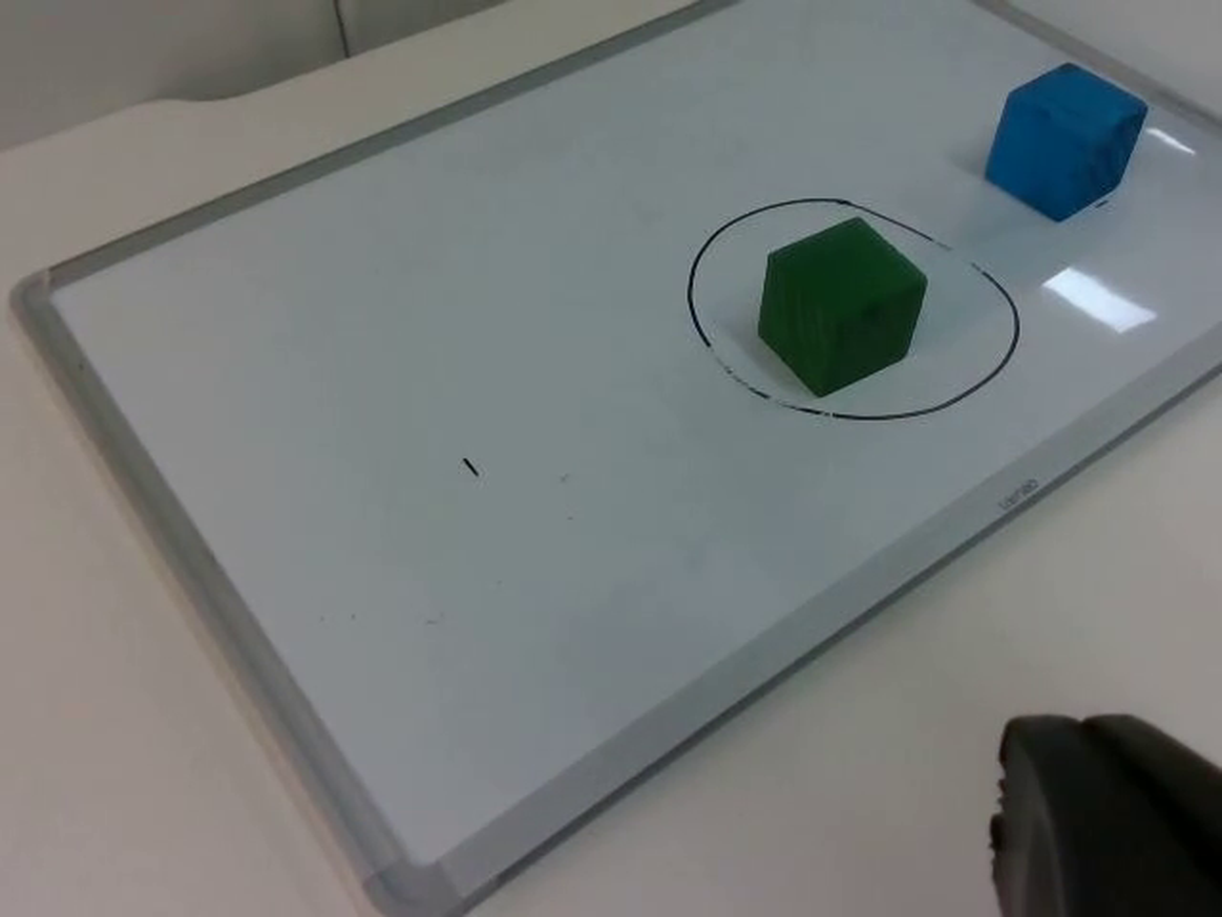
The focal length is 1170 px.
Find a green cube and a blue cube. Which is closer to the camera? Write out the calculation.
Green cube: pixel (839, 308), depth ≈ 48.4 cm
Blue cube: pixel (1064, 140), depth ≈ 56.7 cm
Compare the depths: 48.4 < 56.7
Closer to the camera: green cube
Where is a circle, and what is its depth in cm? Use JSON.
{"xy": [858, 415], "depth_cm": 51.3}
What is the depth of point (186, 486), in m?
0.496
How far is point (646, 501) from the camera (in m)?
0.485
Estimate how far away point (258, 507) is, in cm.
48.7
